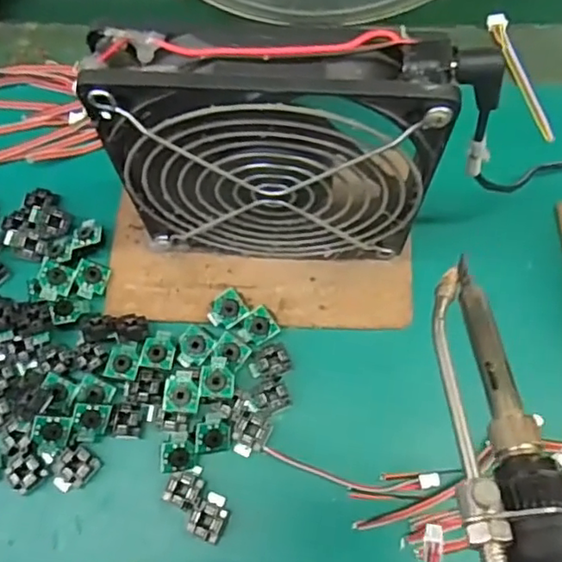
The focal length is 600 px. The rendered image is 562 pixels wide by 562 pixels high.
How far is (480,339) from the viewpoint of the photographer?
0.171m

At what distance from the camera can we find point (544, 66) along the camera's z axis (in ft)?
1.096

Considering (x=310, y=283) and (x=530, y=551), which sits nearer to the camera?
(x=530, y=551)

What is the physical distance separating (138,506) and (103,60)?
0.178 metres

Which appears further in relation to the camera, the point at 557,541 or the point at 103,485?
the point at 103,485

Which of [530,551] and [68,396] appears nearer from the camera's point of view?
[530,551]

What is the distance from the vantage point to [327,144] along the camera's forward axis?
0.667 ft

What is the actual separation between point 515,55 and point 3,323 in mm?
298

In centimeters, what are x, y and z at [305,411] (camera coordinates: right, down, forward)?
(1.1, 6.1, 27.9)

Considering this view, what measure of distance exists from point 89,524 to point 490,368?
0.180 metres

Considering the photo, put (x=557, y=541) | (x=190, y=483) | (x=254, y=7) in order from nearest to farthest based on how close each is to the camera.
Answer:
(x=557, y=541) < (x=190, y=483) < (x=254, y=7)

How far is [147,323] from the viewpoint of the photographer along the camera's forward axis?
0.274 m

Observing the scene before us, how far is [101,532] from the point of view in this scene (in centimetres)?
25.1

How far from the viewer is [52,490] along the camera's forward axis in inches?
9.98

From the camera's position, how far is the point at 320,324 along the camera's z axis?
0.917 ft

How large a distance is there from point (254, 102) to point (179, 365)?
0.432 feet

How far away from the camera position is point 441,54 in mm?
177

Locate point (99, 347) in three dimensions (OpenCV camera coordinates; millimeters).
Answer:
(-82, 30, 272)

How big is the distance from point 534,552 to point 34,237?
249 millimetres

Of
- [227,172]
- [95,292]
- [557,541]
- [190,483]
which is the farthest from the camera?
[95,292]

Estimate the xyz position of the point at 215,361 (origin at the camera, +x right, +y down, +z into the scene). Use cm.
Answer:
(-2.9, 3.5, 26.1)

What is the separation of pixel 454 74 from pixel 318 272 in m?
0.129

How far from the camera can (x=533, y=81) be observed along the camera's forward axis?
33.3cm
